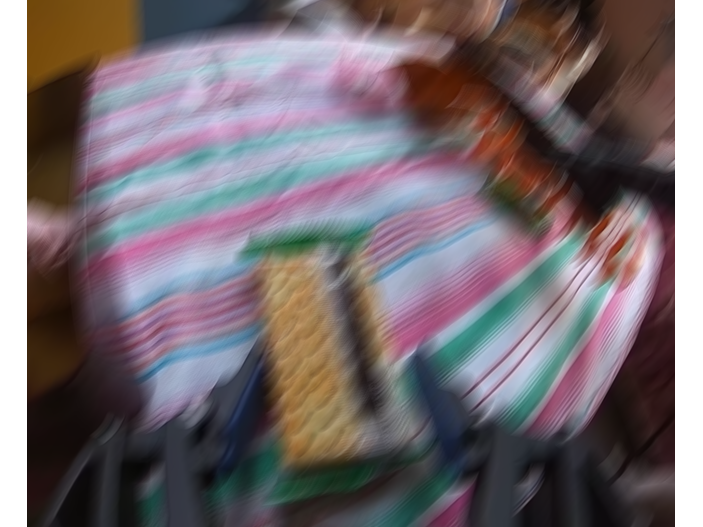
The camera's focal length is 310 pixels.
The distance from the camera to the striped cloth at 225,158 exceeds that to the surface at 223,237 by 3.5 cm.
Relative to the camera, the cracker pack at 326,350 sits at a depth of 10.9 cm.
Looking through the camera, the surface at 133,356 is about 9.7 cm away.
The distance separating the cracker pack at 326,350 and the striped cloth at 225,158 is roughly 14.5 cm.
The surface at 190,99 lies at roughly 21.8 cm from the camera.
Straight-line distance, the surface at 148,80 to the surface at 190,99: 8.3 cm.
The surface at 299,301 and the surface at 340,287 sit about 1.7 cm from each other.
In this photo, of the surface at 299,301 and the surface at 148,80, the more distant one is the surface at 148,80.
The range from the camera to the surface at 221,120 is 20.8 cm.
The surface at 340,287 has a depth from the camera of 12.5 cm.
